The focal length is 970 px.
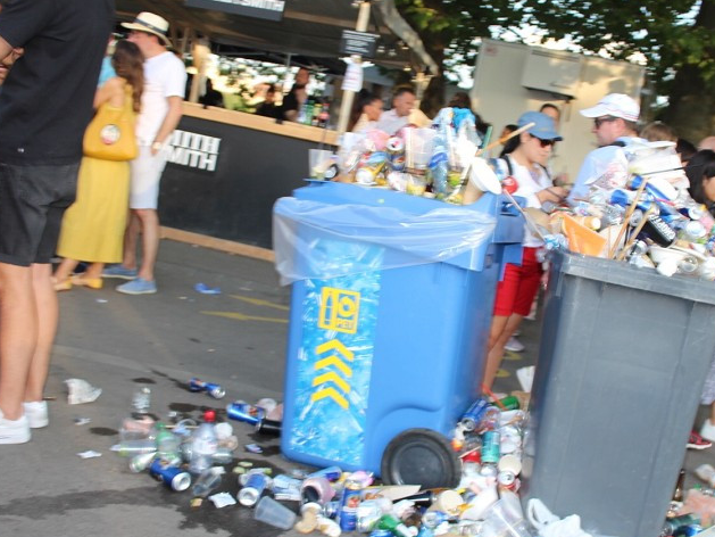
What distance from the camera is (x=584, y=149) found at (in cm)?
1254

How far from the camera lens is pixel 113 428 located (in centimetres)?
449

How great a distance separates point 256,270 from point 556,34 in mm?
6397

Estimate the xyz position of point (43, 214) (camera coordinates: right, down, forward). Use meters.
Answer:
(-1.27, -0.22, 4.01)

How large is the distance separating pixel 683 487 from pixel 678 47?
7.26m

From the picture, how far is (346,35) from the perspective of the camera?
9.30 metres

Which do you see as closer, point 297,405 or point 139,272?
point 297,405

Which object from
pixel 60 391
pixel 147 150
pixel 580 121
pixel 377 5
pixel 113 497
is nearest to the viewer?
pixel 113 497

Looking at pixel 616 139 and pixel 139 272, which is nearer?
pixel 616 139

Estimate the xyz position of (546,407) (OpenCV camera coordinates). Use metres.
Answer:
(0.74, 0.54, 3.75)

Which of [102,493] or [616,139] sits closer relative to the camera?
[102,493]

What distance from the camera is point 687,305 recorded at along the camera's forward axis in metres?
3.55

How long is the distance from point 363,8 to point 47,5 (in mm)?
6413

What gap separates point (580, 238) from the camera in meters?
3.80

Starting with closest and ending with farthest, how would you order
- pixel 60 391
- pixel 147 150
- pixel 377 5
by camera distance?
pixel 60 391, pixel 147 150, pixel 377 5

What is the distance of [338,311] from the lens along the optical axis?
4.07 m

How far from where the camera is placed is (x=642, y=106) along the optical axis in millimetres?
13026

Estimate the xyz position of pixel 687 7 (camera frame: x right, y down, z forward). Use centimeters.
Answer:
(373, -295, 1069)

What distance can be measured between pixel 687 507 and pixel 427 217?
1.82m

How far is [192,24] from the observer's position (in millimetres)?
13394

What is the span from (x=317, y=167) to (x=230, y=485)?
146cm

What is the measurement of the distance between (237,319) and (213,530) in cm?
374

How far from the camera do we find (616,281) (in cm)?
361
